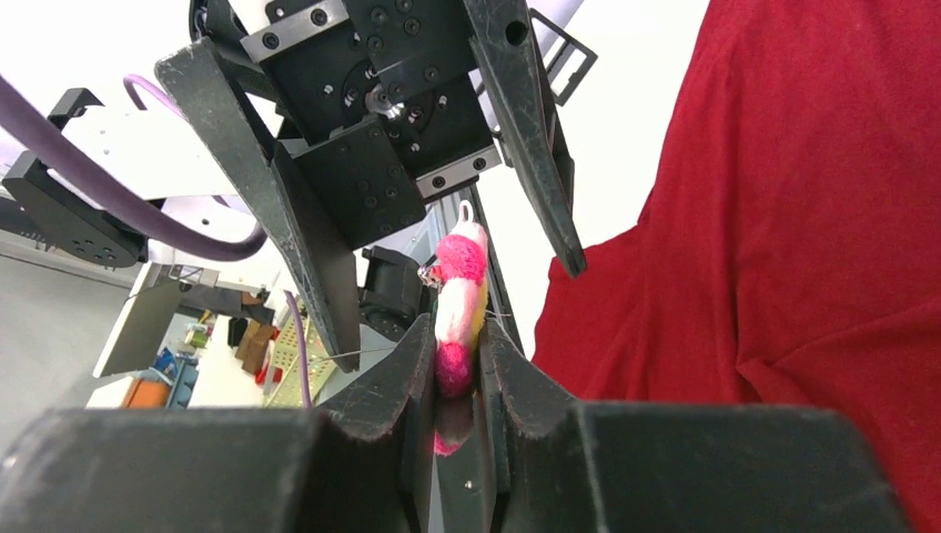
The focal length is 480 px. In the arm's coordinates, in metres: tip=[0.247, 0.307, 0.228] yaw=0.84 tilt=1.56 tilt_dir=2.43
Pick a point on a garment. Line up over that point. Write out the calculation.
Garment: at (759, 299)
Spot straight below the gripper: (807, 450)
Error right in the image ≈ 0.011 m (as if seen from straight overhead; perspective puts the point's pixel left of the landing spot)
Error up in the image ≈ 0.088 m
Image right, in the arm's axes = (cos(yaw), sin(yaw)) = (cos(0.84), sin(0.84)) = (0.667, 0.745)
Image up, in the arm's axes = (-sin(yaw), cos(yaw)) = (-0.745, 0.667)
Move = error right * image right + error up * image up = 0.011 * (0.667, 0.745) + 0.088 * (-0.745, 0.667) = (-0.058, 0.067) m
Target = tip + move = (0.247, 0.307) + (-0.058, 0.067) = (0.189, 0.374) m
Length of the move = sqrt((-0.058)^2 + 0.067^2) = 0.089 m
Lined up before the move (within 0.02 m)? 0.089 >= 0.02, so no
